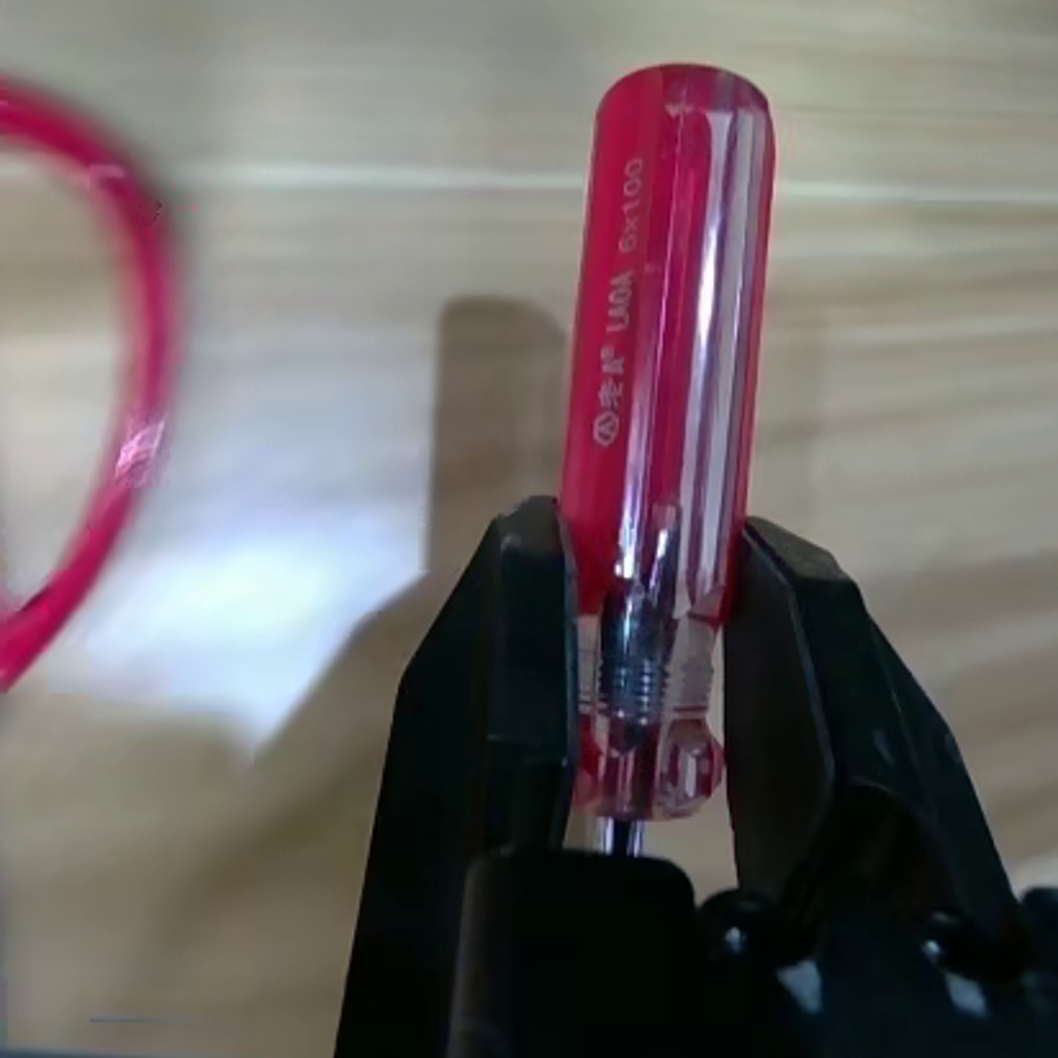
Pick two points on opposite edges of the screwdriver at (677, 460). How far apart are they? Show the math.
Actual span ≈ 2.0 cm
Endpoints: (566, 451), (745, 467)
Apparent span = sqrt((745 - 566)^2 + (467 - 451)^2) = 180 px
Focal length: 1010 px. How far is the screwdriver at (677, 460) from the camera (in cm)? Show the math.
Depth = focal length * actual span / apparent span = 1010 * 2.0 / 180 = 11.2 cm
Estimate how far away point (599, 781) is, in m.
0.109
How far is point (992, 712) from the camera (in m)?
0.180
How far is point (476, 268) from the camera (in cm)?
17.0
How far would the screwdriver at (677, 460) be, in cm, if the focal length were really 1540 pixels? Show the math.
Depth = focal length * actual span / apparent span = 1540 * 2.0 / 180 = 17.1 cm
